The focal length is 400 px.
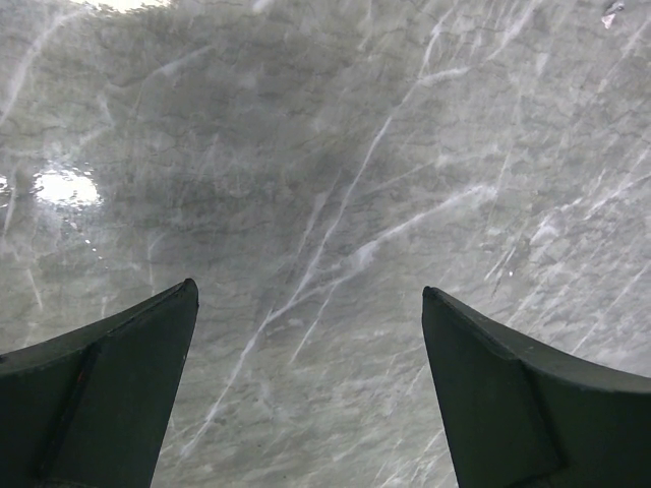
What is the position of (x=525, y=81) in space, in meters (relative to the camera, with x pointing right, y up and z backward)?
(0.110, 0.090, -0.215)

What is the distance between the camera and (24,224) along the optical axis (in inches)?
6.27

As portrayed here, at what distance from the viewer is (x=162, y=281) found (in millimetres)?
190

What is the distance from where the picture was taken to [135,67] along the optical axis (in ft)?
0.49

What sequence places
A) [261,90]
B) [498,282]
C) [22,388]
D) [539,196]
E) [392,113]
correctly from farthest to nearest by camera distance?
[498,282]
[539,196]
[392,113]
[261,90]
[22,388]

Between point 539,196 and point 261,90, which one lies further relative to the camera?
point 539,196

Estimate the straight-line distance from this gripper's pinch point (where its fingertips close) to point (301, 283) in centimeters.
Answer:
7.0

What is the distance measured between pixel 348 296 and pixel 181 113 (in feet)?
0.43

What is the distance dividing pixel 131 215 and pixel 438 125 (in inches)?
6.16

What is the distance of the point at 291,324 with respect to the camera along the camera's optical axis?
0.751ft

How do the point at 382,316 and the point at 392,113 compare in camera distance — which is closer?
the point at 392,113

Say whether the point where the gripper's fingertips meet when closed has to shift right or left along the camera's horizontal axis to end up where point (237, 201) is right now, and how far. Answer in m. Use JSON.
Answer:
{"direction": "left", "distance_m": 0.035}

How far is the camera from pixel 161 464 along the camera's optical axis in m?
0.24

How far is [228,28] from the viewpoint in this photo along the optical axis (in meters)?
0.16

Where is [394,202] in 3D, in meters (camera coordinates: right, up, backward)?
(0.038, 0.024, -0.218)

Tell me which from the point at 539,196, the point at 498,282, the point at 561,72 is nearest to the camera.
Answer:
the point at 561,72

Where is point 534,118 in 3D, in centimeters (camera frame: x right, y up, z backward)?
(12.2, 7.4, -22.8)

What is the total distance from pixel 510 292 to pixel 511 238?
46mm

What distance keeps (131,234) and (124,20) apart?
0.277 ft

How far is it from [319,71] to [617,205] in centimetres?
25.0

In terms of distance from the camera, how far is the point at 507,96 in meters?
0.21

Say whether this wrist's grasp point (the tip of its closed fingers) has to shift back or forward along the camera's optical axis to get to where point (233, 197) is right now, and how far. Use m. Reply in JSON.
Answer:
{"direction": "forward", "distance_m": 0.036}

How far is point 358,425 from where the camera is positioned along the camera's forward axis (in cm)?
29.0

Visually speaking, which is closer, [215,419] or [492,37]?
[492,37]

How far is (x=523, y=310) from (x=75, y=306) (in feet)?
0.96

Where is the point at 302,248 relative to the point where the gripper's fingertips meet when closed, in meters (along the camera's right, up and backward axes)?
(-0.005, 0.017, -0.061)

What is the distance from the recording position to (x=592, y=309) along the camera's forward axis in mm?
336
